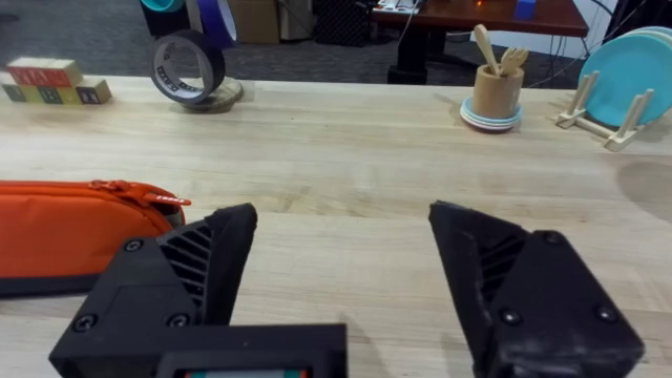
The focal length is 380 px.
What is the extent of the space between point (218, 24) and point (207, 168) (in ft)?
0.673

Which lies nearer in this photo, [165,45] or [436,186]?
[436,186]

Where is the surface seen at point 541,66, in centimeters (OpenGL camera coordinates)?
(142.7, 83.1, -272.7)

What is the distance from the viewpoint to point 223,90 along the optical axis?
601mm

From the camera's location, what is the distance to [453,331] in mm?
302

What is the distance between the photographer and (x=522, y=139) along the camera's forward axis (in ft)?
1.674

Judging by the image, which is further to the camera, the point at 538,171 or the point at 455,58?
the point at 455,58

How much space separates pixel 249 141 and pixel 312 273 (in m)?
0.234

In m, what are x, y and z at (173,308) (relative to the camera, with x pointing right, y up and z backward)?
(-0.049, -0.037, -0.114)

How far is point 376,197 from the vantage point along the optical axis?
42.3cm

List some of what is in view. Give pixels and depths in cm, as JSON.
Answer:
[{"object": "bag", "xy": [72, 227], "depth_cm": 29.6}]

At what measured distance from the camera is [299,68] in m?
2.794

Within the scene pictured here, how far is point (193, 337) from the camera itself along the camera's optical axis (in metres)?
0.099

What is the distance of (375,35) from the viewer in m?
3.262

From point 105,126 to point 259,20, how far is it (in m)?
2.788

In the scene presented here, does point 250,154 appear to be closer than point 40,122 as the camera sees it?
Yes

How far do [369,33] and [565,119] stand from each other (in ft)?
9.465

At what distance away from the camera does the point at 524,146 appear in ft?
1.631
